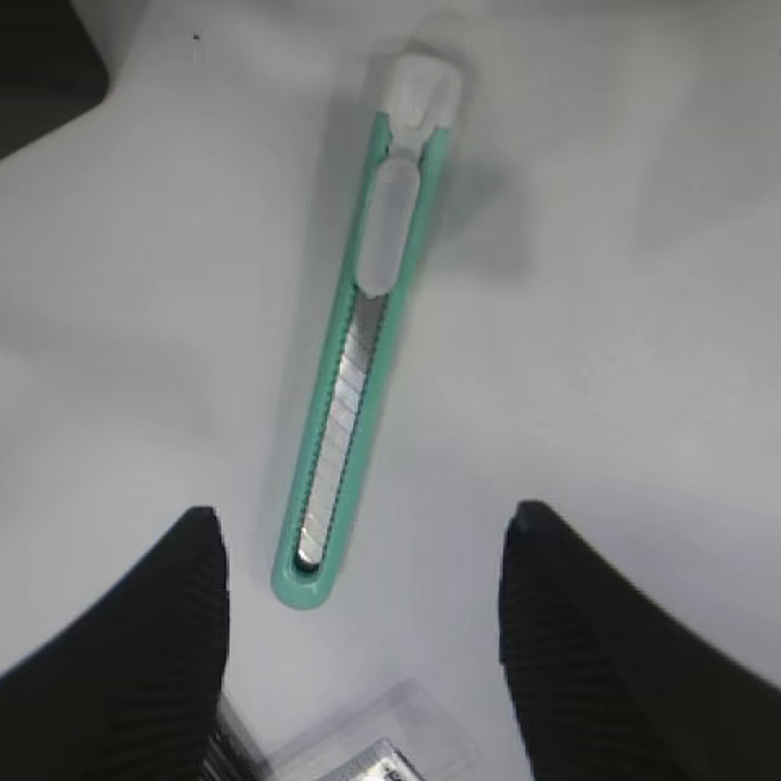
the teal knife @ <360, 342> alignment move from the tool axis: Right by 0.002 meters, up by 0.004 meters.
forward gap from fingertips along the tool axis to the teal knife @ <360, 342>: 0.063 meters.
